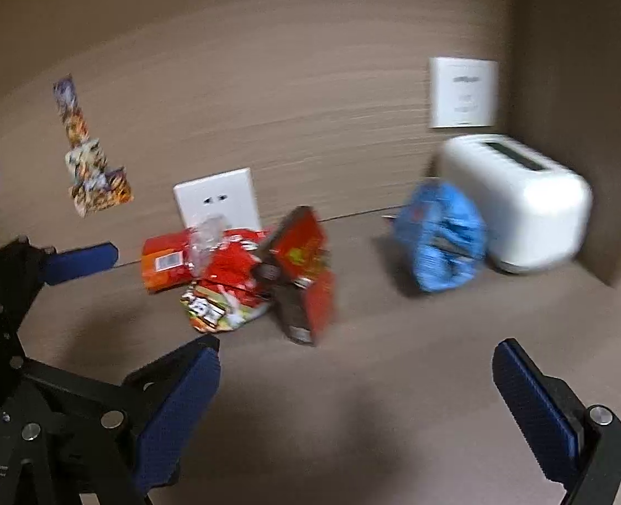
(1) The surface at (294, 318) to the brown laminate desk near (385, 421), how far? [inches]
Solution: 4.0in
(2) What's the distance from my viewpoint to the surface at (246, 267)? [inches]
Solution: 11.5in
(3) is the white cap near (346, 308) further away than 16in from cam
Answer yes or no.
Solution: No white cap in view
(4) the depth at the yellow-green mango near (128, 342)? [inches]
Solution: Can't see any yellow-green mango
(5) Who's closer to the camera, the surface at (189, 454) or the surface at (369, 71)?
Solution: The surface at (189, 454)
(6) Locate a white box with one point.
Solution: (520, 203)
